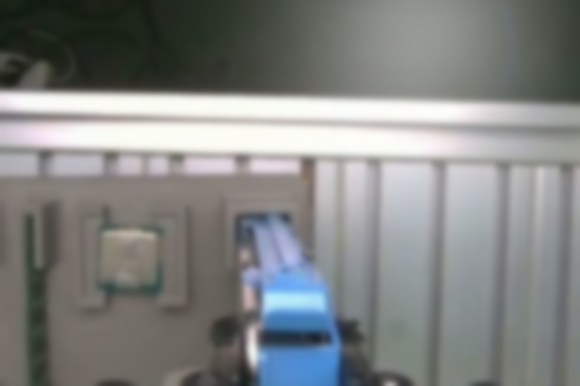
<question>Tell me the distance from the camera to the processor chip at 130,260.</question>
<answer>29.5cm.</answer>
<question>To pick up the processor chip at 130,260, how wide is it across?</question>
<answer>3.5cm.</answer>
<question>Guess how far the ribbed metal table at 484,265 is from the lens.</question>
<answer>31.8cm.</answer>
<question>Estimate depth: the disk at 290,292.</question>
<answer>14.5cm.</answer>
